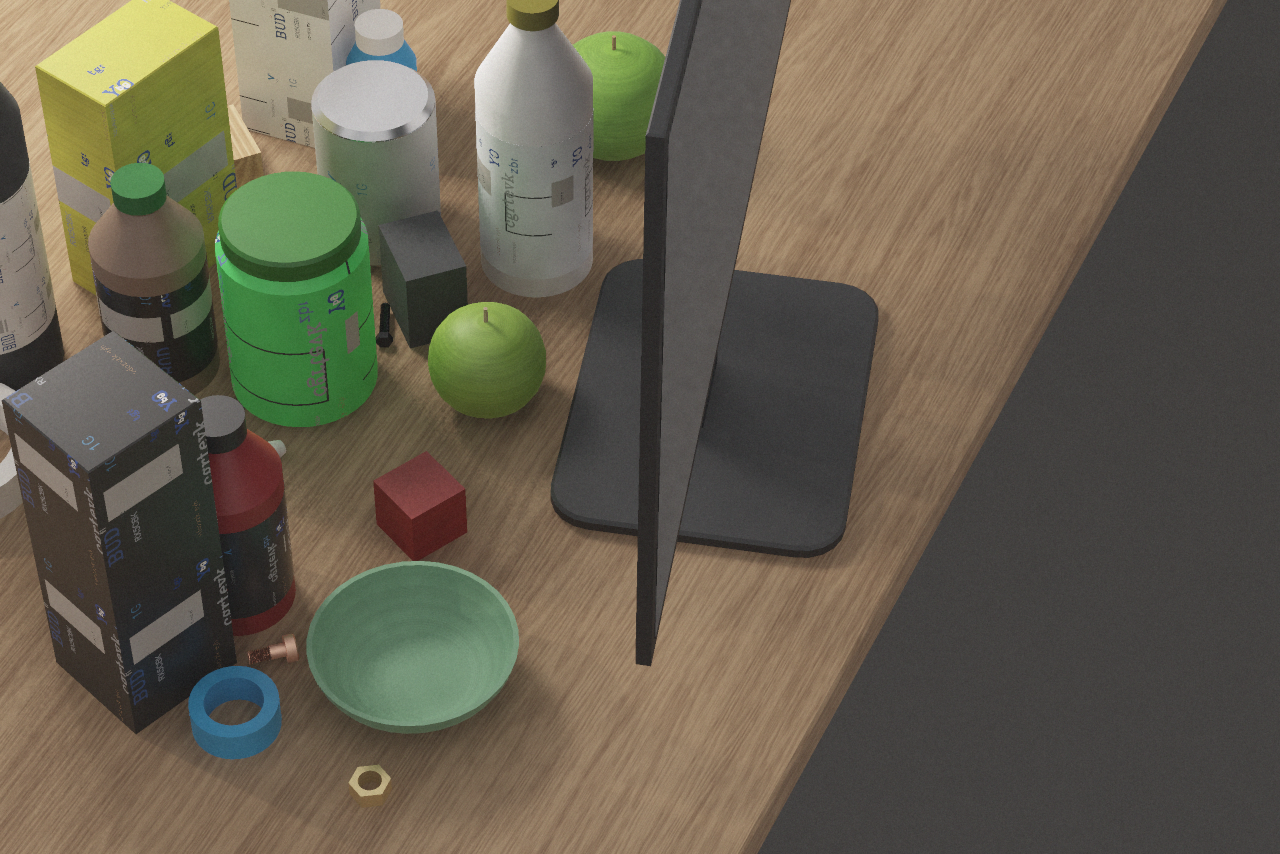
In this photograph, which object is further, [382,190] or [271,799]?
[382,190]

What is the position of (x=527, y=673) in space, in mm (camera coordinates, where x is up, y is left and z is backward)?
(-134, 61, -1589)

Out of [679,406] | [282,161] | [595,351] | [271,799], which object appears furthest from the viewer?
[282,161]

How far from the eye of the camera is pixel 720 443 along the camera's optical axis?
169.5 centimetres

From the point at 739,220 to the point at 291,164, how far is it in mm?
364

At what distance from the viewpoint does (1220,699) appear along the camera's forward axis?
274.9cm

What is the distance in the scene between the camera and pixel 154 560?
4.871 ft

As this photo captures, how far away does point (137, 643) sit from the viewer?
4.963ft

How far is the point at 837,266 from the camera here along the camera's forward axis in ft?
5.949

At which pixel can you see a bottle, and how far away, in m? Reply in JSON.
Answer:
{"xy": [535, 155], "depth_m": 1.707}

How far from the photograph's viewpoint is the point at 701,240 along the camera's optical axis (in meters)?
1.427

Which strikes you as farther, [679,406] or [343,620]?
[343,620]

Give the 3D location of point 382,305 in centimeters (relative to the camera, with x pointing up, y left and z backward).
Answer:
(7.4, 15.6, -177.5)

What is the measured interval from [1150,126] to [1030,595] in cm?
97.9

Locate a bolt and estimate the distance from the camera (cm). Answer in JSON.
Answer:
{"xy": [384, 327], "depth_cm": 176.0}

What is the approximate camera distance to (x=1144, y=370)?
9.994 feet

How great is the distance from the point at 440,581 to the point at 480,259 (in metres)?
0.283

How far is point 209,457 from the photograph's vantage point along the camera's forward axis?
1525 millimetres

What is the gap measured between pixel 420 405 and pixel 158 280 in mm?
175
